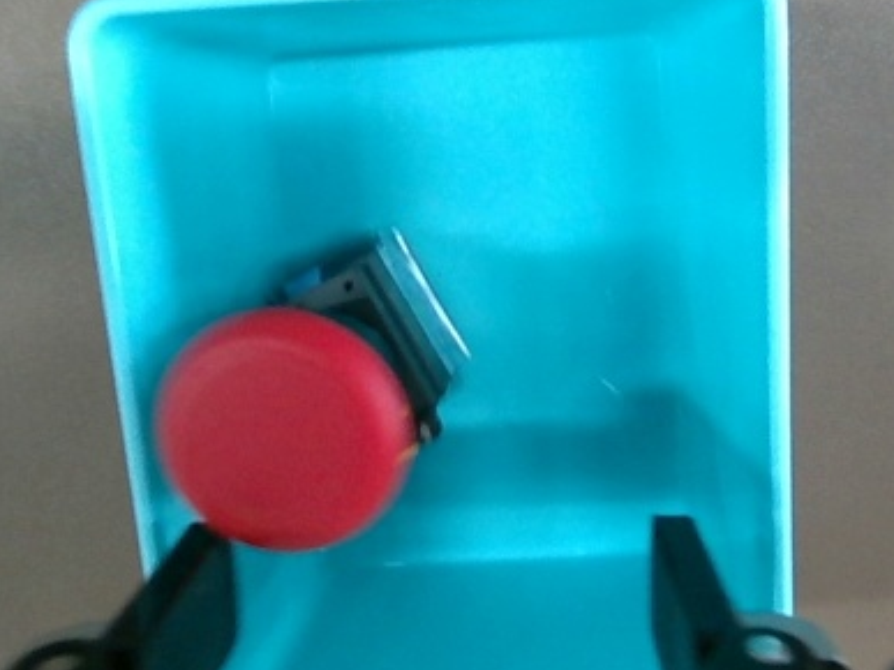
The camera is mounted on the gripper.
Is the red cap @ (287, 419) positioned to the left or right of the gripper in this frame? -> left
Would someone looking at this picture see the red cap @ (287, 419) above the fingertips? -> yes
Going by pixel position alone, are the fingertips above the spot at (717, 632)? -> yes
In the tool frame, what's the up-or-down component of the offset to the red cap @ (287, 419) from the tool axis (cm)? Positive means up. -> +3.5
